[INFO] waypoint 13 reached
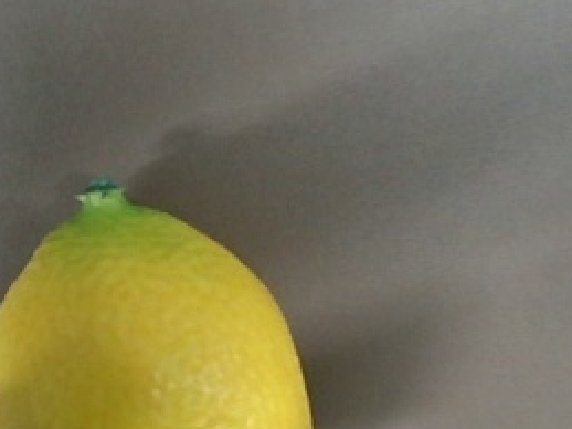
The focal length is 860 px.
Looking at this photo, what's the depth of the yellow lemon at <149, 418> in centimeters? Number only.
14.9
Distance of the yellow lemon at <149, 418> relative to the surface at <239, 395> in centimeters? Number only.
1.7
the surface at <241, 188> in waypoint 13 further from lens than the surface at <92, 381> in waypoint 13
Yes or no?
Yes
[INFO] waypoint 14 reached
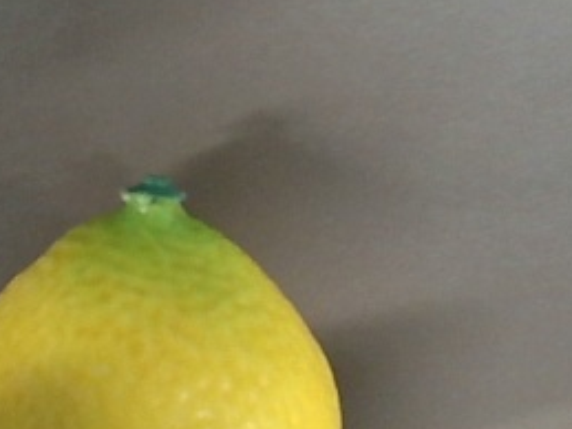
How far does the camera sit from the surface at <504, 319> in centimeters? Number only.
17.2
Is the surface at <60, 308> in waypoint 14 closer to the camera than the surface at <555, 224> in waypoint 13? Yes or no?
Yes
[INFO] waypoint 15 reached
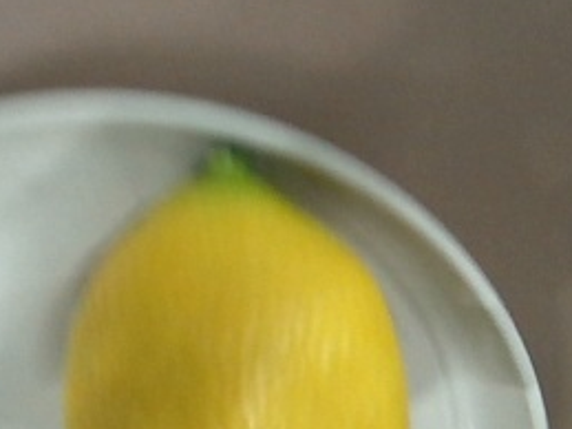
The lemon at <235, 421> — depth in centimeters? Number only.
14.3
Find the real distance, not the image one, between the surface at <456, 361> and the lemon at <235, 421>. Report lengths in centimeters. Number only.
7.1
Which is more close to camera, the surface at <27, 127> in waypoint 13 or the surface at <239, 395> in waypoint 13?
surface at <239, 395> in waypoint 13
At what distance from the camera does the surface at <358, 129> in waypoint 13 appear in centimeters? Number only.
19.1
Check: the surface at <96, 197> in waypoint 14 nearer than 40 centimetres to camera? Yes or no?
Yes
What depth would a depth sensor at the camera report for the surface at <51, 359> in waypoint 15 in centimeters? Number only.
18.9
